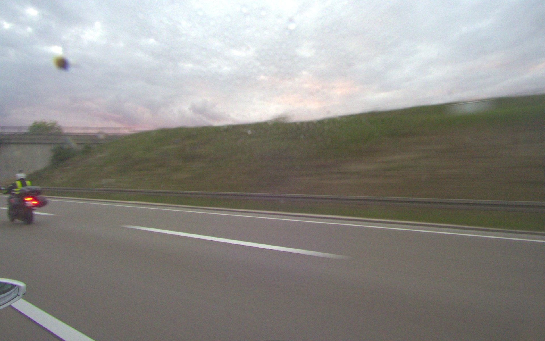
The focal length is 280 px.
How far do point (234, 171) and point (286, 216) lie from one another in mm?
9311

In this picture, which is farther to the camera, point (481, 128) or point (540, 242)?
point (481, 128)

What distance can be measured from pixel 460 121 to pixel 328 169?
7968mm

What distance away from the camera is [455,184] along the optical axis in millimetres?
12177

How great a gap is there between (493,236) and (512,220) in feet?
12.8

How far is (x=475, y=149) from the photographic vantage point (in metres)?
13.8

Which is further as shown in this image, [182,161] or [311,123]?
[182,161]

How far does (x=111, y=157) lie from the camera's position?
104 feet

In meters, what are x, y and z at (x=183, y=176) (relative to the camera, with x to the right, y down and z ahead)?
(-6.92, 0.08, 21.67)

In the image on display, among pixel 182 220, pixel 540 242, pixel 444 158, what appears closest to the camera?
pixel 540 242

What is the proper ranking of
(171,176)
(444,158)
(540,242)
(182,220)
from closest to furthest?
(540,242) < (182,220) < (444,158) < (171,176)

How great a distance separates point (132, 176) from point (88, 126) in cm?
2200

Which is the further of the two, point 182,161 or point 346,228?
point 182,161

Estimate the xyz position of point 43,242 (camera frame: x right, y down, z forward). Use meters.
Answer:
(-5.35, 1.50, 6.50)

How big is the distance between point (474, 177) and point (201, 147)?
20.5 meters

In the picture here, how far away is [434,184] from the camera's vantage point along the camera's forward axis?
12543 millimetres

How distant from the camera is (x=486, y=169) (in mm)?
12285

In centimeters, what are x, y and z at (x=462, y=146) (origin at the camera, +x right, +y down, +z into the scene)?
(966, -141, 1420)

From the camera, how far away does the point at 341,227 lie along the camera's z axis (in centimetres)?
825

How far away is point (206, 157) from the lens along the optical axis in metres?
23.3

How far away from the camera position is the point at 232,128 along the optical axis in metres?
27.4

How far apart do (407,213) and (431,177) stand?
386 cm

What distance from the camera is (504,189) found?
36.2 ft
